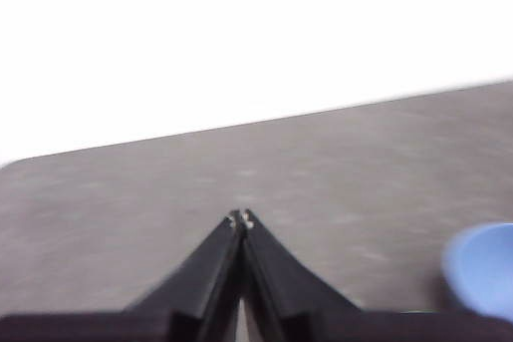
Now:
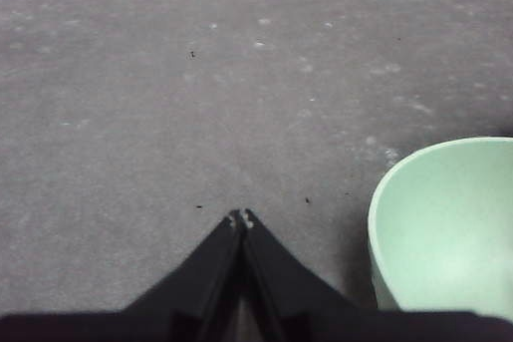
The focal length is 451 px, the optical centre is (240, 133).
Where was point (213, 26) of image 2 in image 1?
[206, 179]
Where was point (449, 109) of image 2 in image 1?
[392, 253]
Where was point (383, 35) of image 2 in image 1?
[341, 181]
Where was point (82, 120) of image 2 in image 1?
[108, 284]
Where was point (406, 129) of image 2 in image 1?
[360, 274]
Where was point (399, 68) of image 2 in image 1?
[354, 214]
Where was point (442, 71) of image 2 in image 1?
[387, 215]
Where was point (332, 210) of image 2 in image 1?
out of view
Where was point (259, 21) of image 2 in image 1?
[242, 171]
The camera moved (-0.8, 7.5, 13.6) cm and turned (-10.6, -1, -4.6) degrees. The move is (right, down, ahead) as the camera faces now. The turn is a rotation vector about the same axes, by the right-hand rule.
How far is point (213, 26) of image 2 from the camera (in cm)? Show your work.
In image 1: (206, 179)
Lens distortion: small
With the camera's turn undone = (206, 179) rotated by (10.6, 1, 4.6) degrees = (214, 93)
Shift in y = 93 - 26 = 67 px
Pixels from centre = 93 - 133 = -40 px
Depth = (focal length * move down - pixels from centre * move ahead) / shift = (451 * 7.5 - (-40) * 13.6) / 67 = (3382.5 - (-544)) / 67 = 3926.5 / 67 = 58.6 cm
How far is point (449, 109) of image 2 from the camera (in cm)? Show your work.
In image 1: (392, 253)
Lens distortion: small
With the camera's turn undone = (392, 253) rotated by (10.6, 1, 4.6) degrees = (389, 179)
Shift in y = 179 - 109 = 70 px
Pixels from centre = 179 - 133 = 46 px
Depth = (focal length * move down - pixels from centre * move ahead) / shift = (451 * 7.5 - 46 * 13.6) / 70 = (3382.5 - 625.6) / 70 = 2756.9 / 70 = 39.4 cm
